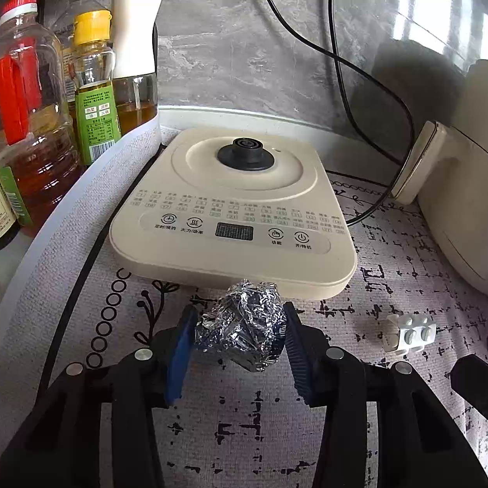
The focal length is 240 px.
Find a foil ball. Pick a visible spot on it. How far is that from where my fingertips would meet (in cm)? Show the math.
Where the fingertips would meet: at (236, 312), depth ≈ 13.1 cm
Foil ball: at (241, 326), depth ≈ 10.0 cm
Forward = object depth - fingertip depth = 10.0 - 13.1 = -3.1 cm
Right of the fingertips ≈ 0.2 cm
Down from the fingertips ≈ -0.2 cm
Total distance = √(forward² + right² + down²) = √((-3.1)² + 0.2² + (-0.2)²) = 3.1 cm
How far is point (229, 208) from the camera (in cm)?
17.0
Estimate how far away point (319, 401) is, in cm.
6.5
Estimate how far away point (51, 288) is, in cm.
12.6
